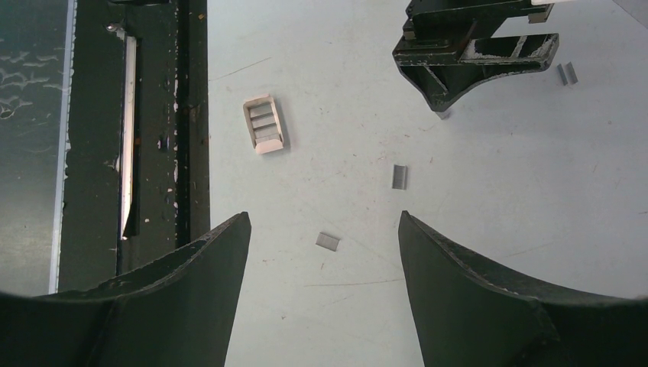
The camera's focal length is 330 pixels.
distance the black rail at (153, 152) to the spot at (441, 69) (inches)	11.8
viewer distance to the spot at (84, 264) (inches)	13.0
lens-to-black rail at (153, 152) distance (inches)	14.0
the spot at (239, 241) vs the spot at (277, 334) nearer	spot at (239, 241)
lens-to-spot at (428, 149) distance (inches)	14.3
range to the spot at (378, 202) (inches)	13.9
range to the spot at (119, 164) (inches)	13.8
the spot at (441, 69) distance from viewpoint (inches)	9.7
